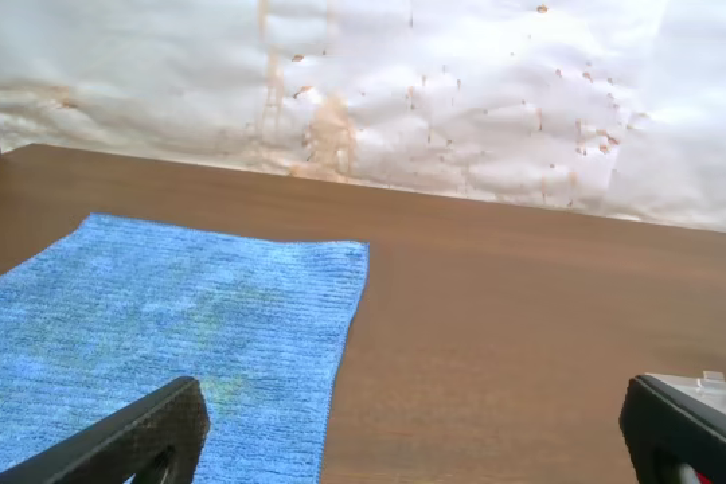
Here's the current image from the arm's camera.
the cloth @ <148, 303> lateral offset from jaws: 227 millimeters left.
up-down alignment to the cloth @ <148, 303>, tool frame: 131 millimeters down.
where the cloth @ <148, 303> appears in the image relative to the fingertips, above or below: Above.
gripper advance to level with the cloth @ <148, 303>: 215 millimeters.
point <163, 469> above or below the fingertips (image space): Below.
